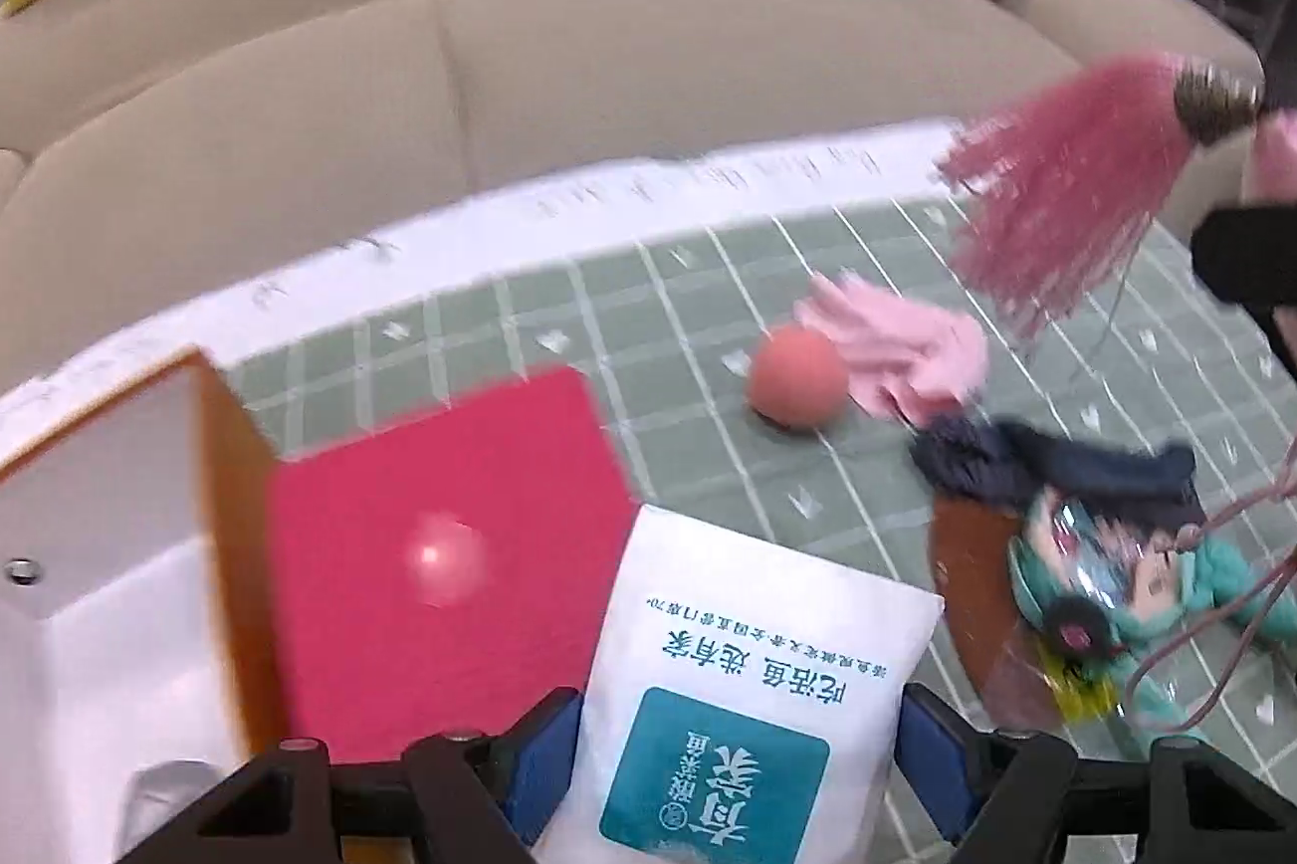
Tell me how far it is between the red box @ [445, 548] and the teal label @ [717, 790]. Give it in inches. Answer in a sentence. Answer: The straight-line distance between the red box @ [445, 548] and the teal label @ [717, 790] is 5.1 inches.
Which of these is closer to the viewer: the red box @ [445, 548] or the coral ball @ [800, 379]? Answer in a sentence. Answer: Between the red box @ [445, 548] and the coral ball @ [800, 379], the one that comes first in depth is the red box.
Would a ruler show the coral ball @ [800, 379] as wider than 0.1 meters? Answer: Nope
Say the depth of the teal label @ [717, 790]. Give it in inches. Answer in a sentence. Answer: The estimated depth of the teal label @ [717, 790] from the camera is 5.2 inches.
